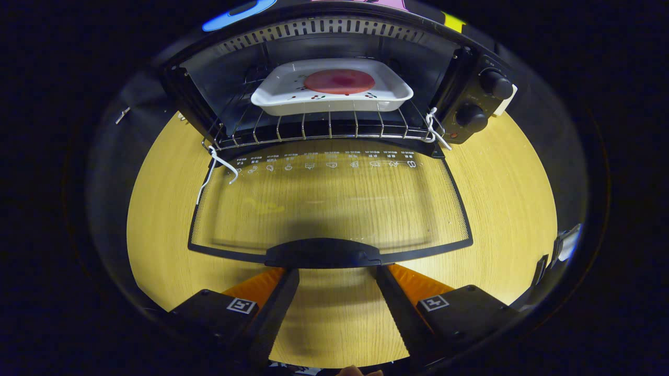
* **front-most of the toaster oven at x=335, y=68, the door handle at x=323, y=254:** The door handle.
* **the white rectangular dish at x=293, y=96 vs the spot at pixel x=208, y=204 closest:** The white rectangular dish at x=293, y=96.
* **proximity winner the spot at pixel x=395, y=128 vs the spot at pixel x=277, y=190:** The spot at pixel x=395, y=128.
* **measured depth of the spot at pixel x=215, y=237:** 16 centimetres.
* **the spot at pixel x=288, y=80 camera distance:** 15 centimetres.
